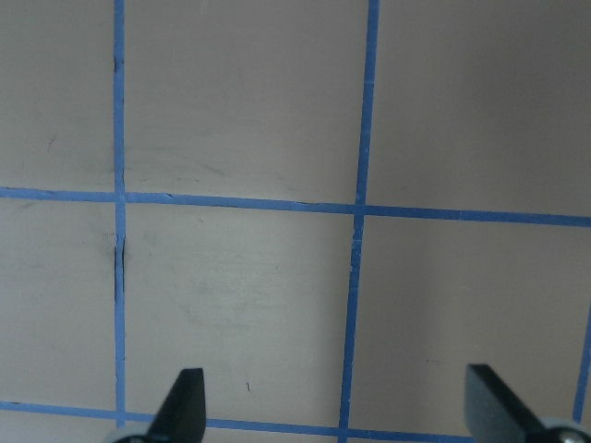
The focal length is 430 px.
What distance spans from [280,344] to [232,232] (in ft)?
0.417

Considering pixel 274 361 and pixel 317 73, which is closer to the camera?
pixel 317 73

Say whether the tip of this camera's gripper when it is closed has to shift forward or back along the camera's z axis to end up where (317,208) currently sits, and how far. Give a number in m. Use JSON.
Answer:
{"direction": "forward", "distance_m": 0.261}

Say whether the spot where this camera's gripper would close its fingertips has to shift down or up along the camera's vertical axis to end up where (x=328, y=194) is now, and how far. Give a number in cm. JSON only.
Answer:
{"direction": "up", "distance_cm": 8.5}

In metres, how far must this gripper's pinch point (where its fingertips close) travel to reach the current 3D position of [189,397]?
0.056

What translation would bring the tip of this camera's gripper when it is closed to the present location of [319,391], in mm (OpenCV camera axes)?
(9, 121, 287)

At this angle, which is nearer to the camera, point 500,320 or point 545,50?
point 545,50

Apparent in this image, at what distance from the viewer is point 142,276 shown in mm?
438

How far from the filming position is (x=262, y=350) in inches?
17.46

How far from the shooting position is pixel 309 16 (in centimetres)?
39.6

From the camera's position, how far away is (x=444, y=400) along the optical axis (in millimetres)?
443

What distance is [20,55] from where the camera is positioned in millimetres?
413

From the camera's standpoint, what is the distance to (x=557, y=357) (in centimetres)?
43.2

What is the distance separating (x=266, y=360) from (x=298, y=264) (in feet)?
0.355

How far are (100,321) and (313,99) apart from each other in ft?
1.037

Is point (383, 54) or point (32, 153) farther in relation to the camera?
point (32, 153)

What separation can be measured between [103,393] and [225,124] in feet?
1.035

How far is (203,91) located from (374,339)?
0.299 m

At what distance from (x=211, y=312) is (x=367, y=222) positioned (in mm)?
185

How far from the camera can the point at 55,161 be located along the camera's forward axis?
425mm

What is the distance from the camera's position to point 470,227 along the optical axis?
1.370ft

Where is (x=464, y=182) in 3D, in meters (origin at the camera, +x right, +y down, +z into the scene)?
(0.159, -0.037, 0.412)

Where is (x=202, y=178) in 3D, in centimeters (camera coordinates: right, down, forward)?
(-9.6, -4.2, 42.1)

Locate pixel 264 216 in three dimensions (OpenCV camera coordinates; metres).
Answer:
(-0.035, -0.004, 0.424)

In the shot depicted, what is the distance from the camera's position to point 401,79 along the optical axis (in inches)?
15.80
